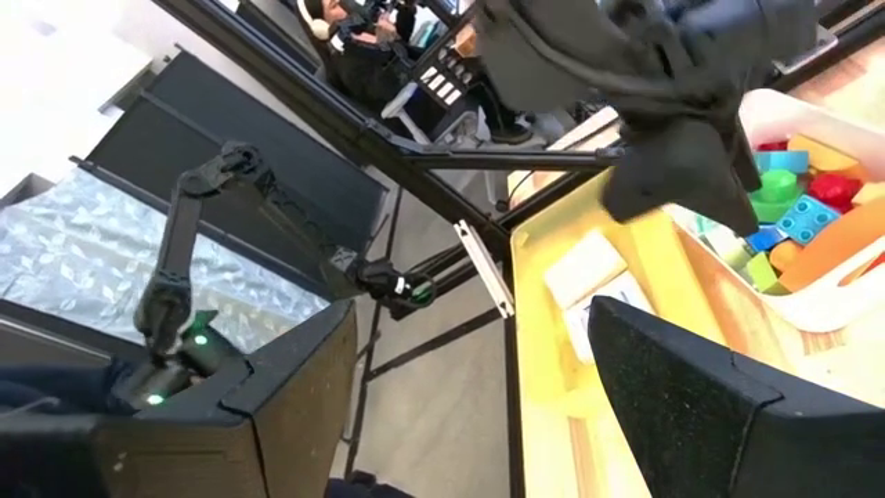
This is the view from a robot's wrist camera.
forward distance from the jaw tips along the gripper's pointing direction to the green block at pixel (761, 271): 247 millimetres
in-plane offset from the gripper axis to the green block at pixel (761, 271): right by 258 millimetres, down by 96 millimetres
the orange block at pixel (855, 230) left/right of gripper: right
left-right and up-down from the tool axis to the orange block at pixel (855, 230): right by 274 millimetres, down by 42 millimetres
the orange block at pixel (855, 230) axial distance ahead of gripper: 195 millimetres
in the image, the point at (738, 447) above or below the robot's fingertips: below
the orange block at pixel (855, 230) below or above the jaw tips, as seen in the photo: above
